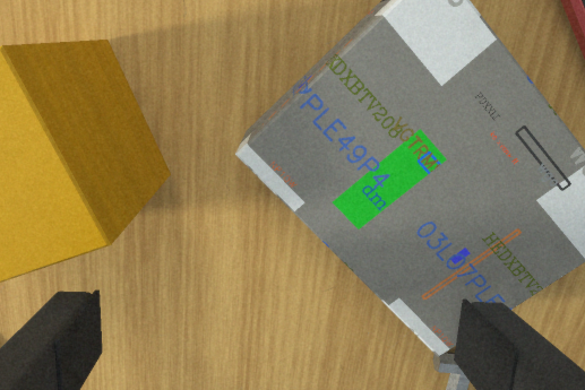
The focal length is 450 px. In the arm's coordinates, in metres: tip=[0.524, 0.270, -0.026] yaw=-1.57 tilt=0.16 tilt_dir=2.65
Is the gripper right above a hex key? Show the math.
Hex key: pixel (455, 378)
Going straight down, the gripper lands at: (284, 253)
Gap right in the image ≈ 0.074 m
Gap up in the image ≈ -0.049 m
Image right, in the arm's axes = (cos(yaw), sin(yaw)) = (cos(-1.57), sin(-1.57)) = (0.001, -1.000)
Image up, in the arm's axes = (-sin(yaw), cos(yaw)) = (1.000, 0.001)
Move = gap right · image right + gap up · image up = 0.074 · (0.001, -1.000) + (-0.049) · (1.000, 0.001) = (-0.049, -0.074) m
New position = tip + move = (0.524, 0.270) + (-0.049, -0.074) = (0.475, 0.196) m
Length of the move = √((-0.049)² + (-0.074)²) = 0.089 m
Lined up (within 0.02 m)? 0.089 ≥ 0.02, so no
